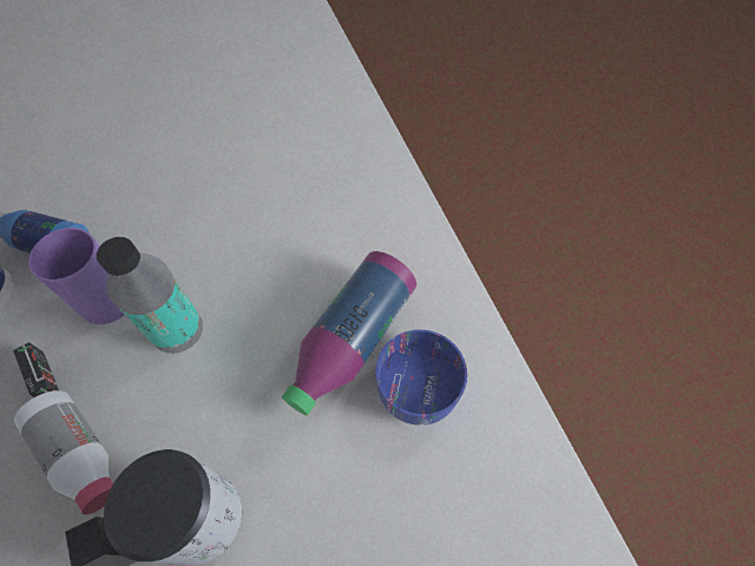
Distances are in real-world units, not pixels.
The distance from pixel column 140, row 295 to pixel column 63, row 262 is 151mm.
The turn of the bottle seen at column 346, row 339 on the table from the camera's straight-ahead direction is 32 degrees.
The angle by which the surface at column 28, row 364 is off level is 1 degree.
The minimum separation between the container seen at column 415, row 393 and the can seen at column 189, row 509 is 154mm.
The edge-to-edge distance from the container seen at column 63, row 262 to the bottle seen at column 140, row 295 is 34mm.
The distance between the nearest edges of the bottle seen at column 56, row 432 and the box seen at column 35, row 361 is 18mm.
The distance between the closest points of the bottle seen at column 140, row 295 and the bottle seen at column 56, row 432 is 85mm.
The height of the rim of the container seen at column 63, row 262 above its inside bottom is 90mm.
